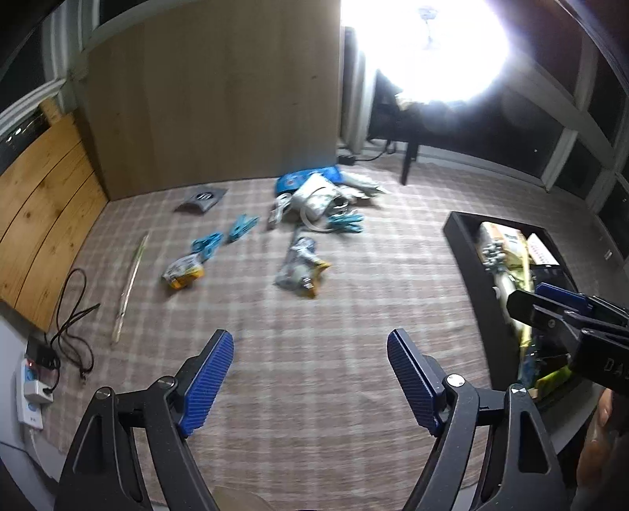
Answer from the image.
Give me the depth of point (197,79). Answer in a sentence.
It's about 29.9 cm away.
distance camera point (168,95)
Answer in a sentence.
That's 30.6 cm.
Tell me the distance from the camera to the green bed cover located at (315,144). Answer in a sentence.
I don't see any green bed cover in this image.
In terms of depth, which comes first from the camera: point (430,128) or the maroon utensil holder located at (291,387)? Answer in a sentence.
I don't see the maroon utensil holder anywhere in the frame.
